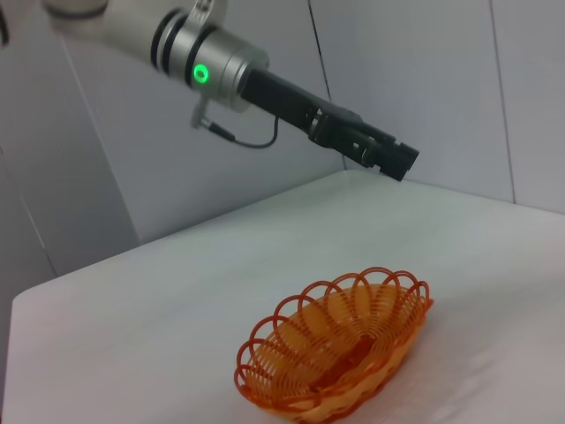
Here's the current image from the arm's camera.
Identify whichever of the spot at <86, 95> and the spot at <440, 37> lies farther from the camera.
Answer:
The spot at <86, 95>
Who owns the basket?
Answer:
The photo can't show who owns the basket, so I can't tell.
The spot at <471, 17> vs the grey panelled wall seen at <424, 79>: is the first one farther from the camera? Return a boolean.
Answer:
False
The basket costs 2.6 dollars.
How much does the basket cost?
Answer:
The basket costs 2.6 dollars.
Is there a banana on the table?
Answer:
No, there is no banana on the table.
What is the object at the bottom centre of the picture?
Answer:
An orange woven basket
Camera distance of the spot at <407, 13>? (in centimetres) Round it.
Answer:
72 centimeters
